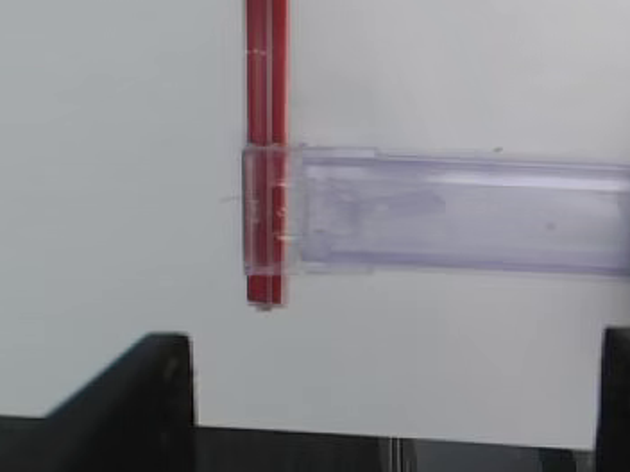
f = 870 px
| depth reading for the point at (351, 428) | 11 in |
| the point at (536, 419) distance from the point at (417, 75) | 5 in |
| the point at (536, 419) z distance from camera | 11 in |
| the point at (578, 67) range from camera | 9 in |
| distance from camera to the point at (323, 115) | 9 in |
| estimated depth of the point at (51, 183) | 10 in |
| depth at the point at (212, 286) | 11 in |
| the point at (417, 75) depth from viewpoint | 9 in |
